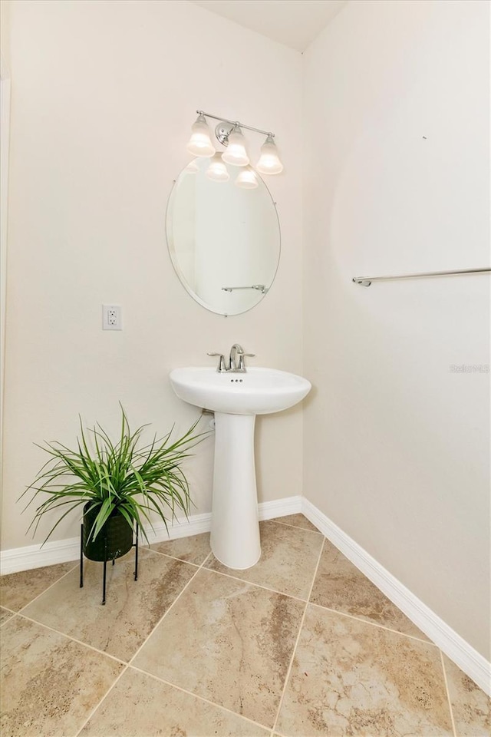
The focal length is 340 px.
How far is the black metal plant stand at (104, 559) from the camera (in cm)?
126.2
